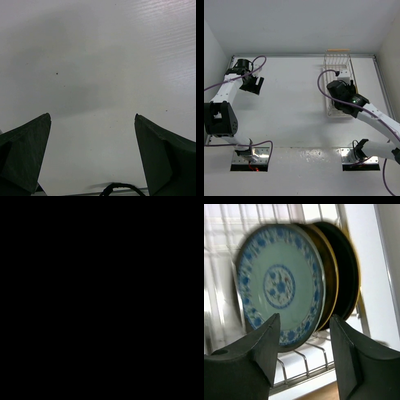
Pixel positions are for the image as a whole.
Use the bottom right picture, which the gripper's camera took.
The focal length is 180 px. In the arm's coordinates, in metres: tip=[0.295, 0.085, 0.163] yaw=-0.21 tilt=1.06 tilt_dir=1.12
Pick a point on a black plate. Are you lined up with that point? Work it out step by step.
Black plate: at (348, 277)
Going straight down, the gripper lands at: (265, 318)
Offset right in the picture ≈ 0.064 m
Offset up in the picture ≈ 0.045 m
Picture right, in the arm's axes = (cos(yaw), sin(yaw)) = (cos(-0.21), sin(-0.21)) = (0.978, -0.208)
Picture up, in the arm's axes = (-sin(yaw), cos(yaw)) = (0.208, 0.978)
Move = offset right × picture right + offset up × picture up = 0.064 × (0.978, -0.208) + 0.045 × (0.208, 0.978) = (0.072, 0.031) m
Goal = tip + move = (0.295, 0.085) + (0.072, 0.031) = (0.367, 0.116) m
Distance to move = √(0.072² + 0.031²) = 0.078 m
Lined up (within 0.02 m)? 0.078 ≥ 0.02, so no
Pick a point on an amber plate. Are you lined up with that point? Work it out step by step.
Amber plate: at (330, 284)
Going straight down, the gripper lands at: (265, 318)
Offset right in the picture ≈ 0.043 m
Offset up in the picture ≈ 0.037 m
Picture right, in the arm's axes = (cos(yaw), sin(yaw)) = (cos(-0.21), sin(-0.21)) = (0.978, -0.208)
Picture up, in the arm's axes = (-sin(yaw), cos(yaw)) = (0.208, 0.978)
Move = offset right × picture right + offset up × picture up = 0.043 × (0.978, -0.208) + 0.037 × (0.208, 0.978) = (0.050, 0.027) m
Goal = tip + move = (0.295, 0.085) + (0.050, 0.027) = (0.345, 0.112) m
Distance to move = √(0.050² + 0.027²) = 0.057 m
Lined up (within 0.02 m)? 0.057 ≥ 0.02, so no
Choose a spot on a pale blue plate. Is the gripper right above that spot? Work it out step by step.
Pale blue plate: at (280, 286)
Going straight down, the gripper lands at: (265, 318)
Offset right in the picture ≈ -0.002 m
Offset up in the picture ≈ 0.038 m
Picture right, in the arm's axes = (cos(yaw), sin(yaw)) = (cos(-0.21), sin(-0.21)) = (0.978, -0.208)
Picture up, in the arm's axes = (-sin(yaw), cos(yaw)) = (0.208, 0.978)
Move = offset right × picture right + offset up × picture up = -0.002 × (0.978, -0.208) + 0.038 × (0.208, 0.978) = (0.006, 0.038) m
Goal = tip + move = (0.295, 0.085) + (0.006, 0.038) = (0.301, 0.123) m
Distance to move = √(0.006² + 0.038²) = 0.038 m
Lined up (within 0.02 m)? 0.038 ≥ 0.02, so no
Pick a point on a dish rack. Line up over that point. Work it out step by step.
Dish rack: at (250, 206)
Going straight down, the gripper lands at: (265, 318)
Offset right in the picture ≈ -0.034 m
Offset up in the picture ≈ 0.198 m
Picture right, in the arm's axes = (cos(yaw), sin(yaw)) = (cos(-0.21), sin(-0.21)) = (0.978, -0.208)
Picture up, in the arm's axes = (-sin(yaw), cos(yaw)) = (0.208, 0.978)
Move = offset right × picture right + offset up × picture up = -0.034 × (0.978, -0.208) + 0.198 × (0.208, 0.978) = (0.008, 0.201) m
Goal = tip + move = (0.295, 0.085) + (0.008, 0.201) = (0.303, 0.286) m
Distance to move = √(0.008² + 0.201²) = 0.201 m
Lined up already (within 0.02 m)? 0.201 ≥ 0.02, so no
